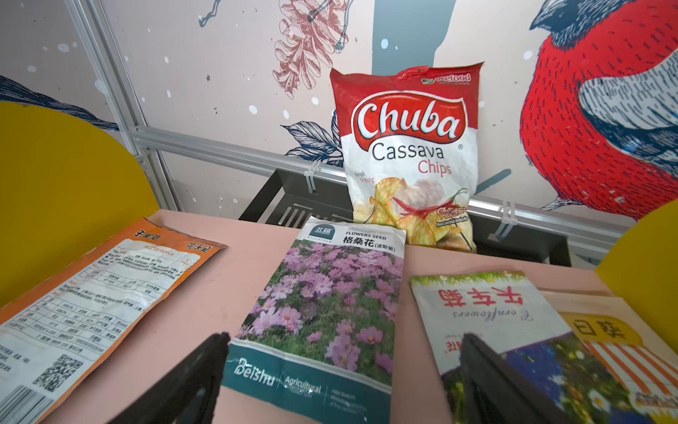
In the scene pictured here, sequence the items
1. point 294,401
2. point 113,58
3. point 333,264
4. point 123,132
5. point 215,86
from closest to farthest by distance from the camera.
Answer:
point 294,401 → point 333,264 → point 215,86 → point 113,58 → point 123,132

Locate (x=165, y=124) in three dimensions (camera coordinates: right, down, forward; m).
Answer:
(-0.389, -0.177, 0.529)

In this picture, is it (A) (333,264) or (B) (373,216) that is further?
(B) (373,216)

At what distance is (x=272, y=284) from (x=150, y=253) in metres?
0.129

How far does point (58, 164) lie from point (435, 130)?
36.1cm

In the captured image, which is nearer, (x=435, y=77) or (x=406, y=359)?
(x=406, y=359)

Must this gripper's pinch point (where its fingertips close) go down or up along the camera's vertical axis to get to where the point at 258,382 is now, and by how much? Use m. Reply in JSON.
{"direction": "down", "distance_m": 0.049}

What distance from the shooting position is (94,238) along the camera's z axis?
235 millimetres

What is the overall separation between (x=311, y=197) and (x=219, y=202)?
316 millimetres

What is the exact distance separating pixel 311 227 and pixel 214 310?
0.115 m

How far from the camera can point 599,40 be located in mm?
241

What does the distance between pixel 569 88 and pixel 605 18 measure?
5.9 centimetres

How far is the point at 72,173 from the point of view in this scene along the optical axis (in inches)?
8.38

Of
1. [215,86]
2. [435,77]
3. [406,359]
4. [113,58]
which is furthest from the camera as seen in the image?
[113,58]

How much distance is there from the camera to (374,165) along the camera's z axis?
10.66 inches

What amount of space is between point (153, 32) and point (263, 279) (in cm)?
50.0

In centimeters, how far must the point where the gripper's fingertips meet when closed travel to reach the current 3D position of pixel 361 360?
6.9

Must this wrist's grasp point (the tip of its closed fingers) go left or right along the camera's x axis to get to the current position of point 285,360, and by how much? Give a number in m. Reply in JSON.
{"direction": "left", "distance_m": 0.036}

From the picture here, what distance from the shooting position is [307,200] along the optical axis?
41.6 cm

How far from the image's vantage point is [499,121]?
30.7 cm

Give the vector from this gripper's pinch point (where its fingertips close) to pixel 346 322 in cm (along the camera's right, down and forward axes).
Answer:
(0.4, 2.5, 7.4)

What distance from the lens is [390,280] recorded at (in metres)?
0.201

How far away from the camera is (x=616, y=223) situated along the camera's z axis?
30.4 centimetres

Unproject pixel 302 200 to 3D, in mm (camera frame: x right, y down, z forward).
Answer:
(-66, -14, 418)

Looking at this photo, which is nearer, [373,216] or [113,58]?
[373,216]

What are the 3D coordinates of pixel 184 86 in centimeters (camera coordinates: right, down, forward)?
(-30.5, -22.5, 46.5)

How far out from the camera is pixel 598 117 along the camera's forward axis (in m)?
0.268
